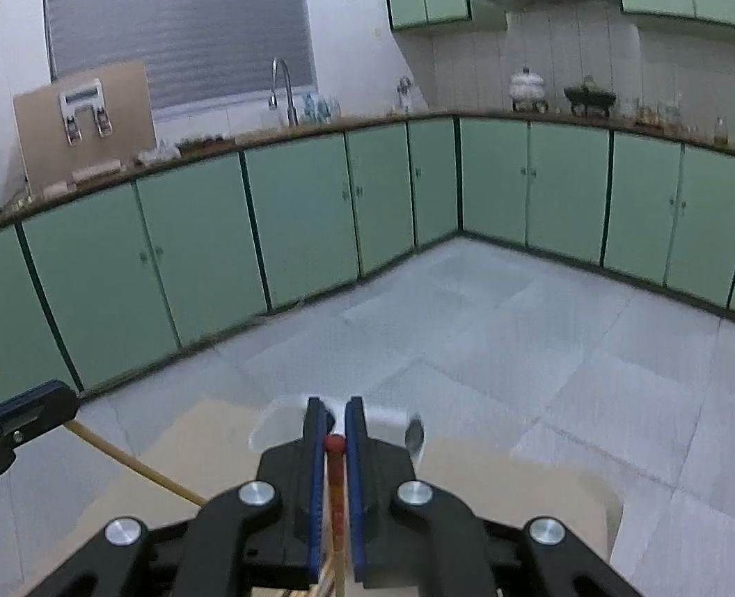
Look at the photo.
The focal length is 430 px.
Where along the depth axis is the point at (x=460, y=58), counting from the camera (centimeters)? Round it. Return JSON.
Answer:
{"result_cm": 258}
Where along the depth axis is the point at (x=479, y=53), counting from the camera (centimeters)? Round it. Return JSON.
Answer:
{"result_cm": 246}
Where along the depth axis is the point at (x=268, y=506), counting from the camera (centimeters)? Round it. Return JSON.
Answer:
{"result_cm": 7}
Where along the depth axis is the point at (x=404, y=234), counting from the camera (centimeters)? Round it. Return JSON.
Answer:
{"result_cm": 223}
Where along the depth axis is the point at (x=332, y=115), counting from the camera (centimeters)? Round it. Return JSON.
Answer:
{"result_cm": 227}
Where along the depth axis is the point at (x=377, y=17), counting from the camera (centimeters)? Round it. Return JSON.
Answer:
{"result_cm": 232}
